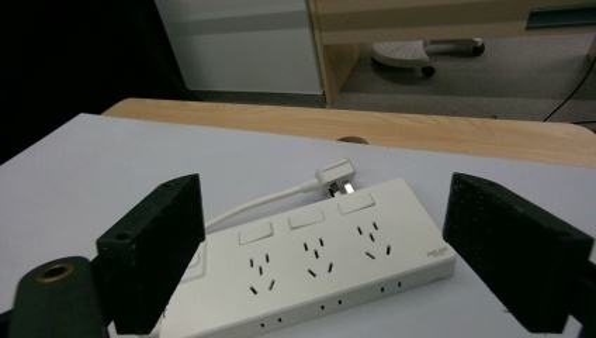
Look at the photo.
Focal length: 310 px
In this image, the depth of the power strip at pixel (331, 271) is roughly 8.6 in.
The actual distance between point (520, 290) and the power strip at pixel (331, 271) is close to 6.1 in.
Of point (390, 72) and point (520, 290), the one sitting further away is point (390, 72).
Judging by eye, point (477, 89) is 58.1 in from the camera.
The distance from the camera to point (176, 114) is 22.3 in.
distance from point (433, 175) to point (177, 16) is roughly 64.0 in
